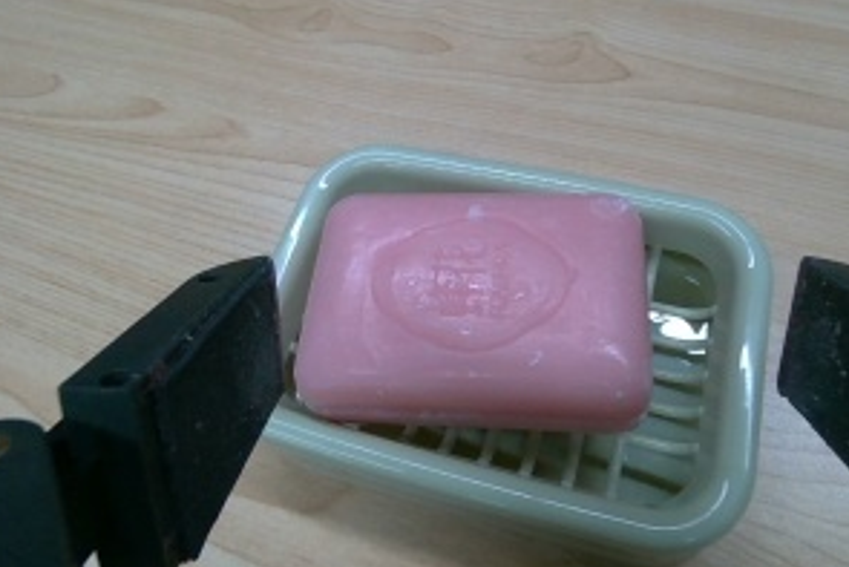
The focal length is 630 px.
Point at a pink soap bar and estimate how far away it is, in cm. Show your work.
Pixel: (479, 323)
Edge pixels: (308, 304), (644, 314)
Size in pixels = sqrt((644 - 308)^2 + (314 - 304)^2) = 336 px
Physical size ≈ 7.5 cm
Depth = focal length * physical size / size in pixels = 630 * 7.5 / 336 = 14.1 cm
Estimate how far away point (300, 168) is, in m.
0.22
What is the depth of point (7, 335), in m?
0.20
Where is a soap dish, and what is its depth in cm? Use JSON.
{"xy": [634, 493], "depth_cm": 13.5}
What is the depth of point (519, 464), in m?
0.14
